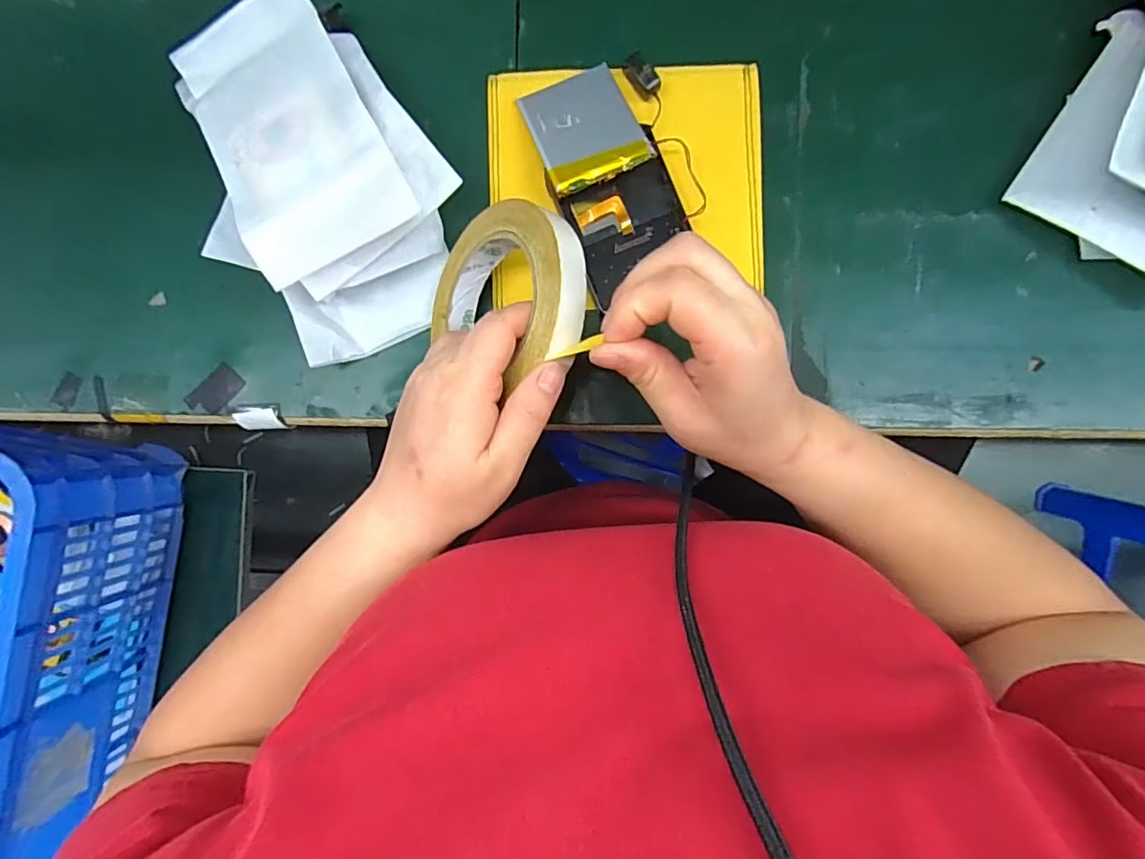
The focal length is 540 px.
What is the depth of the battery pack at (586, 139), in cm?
33.3
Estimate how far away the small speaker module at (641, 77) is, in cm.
34.0
